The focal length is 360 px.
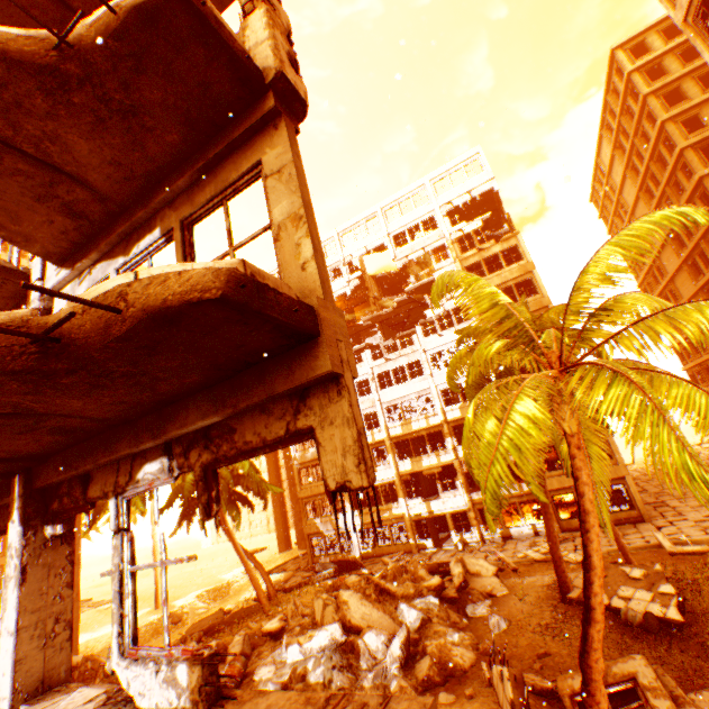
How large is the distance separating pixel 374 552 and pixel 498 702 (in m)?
21.9

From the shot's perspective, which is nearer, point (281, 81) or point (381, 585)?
point (281, 81)

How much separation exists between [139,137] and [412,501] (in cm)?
2884

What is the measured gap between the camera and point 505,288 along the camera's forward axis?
1097 inches

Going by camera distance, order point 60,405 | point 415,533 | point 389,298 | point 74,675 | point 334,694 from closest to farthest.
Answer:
point 334,694, point 60,405, point 74,675, point 415,533, point 389,298

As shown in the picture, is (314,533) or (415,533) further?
(314,533)

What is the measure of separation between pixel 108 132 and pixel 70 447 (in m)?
3.69

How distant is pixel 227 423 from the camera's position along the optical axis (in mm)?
3498

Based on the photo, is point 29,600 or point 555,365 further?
point 555,365

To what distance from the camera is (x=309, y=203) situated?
365 centimetres

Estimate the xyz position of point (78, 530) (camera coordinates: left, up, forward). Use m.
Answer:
(18.10, -11.55, 23.71)

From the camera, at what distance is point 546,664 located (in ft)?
33.3

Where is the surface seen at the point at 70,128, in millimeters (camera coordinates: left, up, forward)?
(2954, 2350, 3741)

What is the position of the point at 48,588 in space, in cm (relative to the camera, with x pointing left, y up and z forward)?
(387, -296, 459)

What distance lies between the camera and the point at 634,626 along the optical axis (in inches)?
436

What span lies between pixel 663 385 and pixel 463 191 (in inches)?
1174

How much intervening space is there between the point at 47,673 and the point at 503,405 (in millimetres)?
7122

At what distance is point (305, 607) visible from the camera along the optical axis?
17168 mm

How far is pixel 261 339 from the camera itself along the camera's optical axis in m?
2.74

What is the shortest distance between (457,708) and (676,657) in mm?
6213

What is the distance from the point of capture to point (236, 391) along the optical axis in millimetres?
3300

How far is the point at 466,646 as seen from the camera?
11616 mm

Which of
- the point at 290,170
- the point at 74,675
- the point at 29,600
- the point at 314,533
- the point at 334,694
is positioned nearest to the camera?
the point at 334,694
